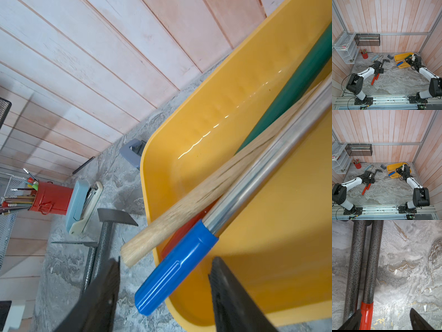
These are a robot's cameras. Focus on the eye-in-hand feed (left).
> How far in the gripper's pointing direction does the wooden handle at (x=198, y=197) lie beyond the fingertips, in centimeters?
10.0 cm forward.
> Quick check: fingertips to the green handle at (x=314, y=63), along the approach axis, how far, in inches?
6.6 in forward.
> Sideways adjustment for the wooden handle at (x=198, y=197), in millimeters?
Something like 33 mm to the right.
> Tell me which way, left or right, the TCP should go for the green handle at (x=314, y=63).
Right, I think.
